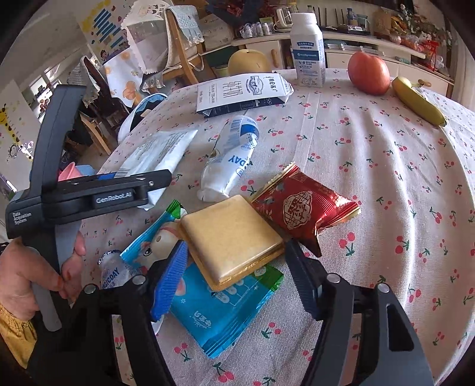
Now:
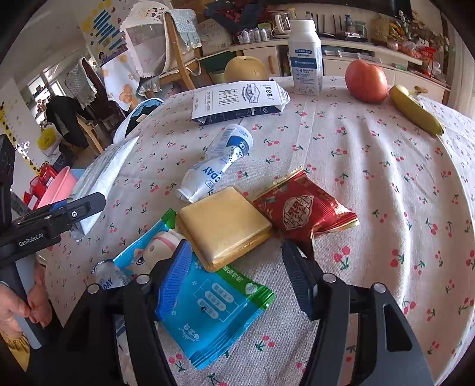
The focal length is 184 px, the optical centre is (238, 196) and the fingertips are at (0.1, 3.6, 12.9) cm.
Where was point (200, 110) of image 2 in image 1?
[205, 103]
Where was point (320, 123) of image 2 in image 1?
[323, 114]
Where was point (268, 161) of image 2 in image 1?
[273, 150]
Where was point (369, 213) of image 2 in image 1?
[373, 199]
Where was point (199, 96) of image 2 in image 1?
[203, 89]
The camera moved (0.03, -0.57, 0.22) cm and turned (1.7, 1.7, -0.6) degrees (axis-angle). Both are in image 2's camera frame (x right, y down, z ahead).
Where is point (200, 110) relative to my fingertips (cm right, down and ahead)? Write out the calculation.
Match in image 1: (205, 103)
Lens distortion: too large to triangulate
Depth ≈ 24.3 cm
Right of the camera ≈ -5.6 cm
Down from the camera ≈ -12.5 cm
From the fingertips = (right, down, depth) - fingertips = (-5.6, -12.5, 24.3) - (0.1, 3.6, 12.9) = (-5.7, -16.1, 11.4) cm
Between the fingers? no
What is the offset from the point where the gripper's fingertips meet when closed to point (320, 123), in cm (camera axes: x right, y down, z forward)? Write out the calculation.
Match in image 1: (323, 114)
Lens distortion: too large to triangulate
Depth ≈ 20.2 cm
Right of the camera ≈ 10.3 cm
Down from the camera ≈ -9.2 cm
From the fingertips = (right, down, depth) - fingertips = (10.3, -9.2, 20.2) - (0.1, 3.6, 12.9) = (10.2, -12.8, 7.3) cm
Between the fingers? no
